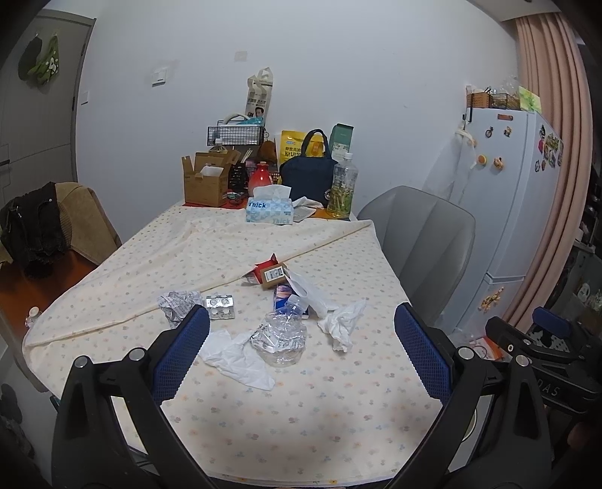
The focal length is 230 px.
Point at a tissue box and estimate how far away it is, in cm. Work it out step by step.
Location: (269, 211)
Endpoints: (248, 202), (292, 206)
Size in the image = sqrt((292 - 248)^2 + (206 - 202)^2) = 44 px
Physical size: about 13.3 cm
Distance from the camera = focal length * physical size / size in the image = 230 * 13.3 / 44 = 69.5 cm
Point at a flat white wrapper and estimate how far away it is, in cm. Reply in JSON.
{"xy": [241, 361], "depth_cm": 26.2}
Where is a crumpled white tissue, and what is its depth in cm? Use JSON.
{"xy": [344, 325], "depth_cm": 33.2}
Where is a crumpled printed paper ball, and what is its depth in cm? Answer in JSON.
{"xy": [177, 305], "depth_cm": 27.4}
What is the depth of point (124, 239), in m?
1.306
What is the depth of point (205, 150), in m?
1.107
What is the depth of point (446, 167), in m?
1.139
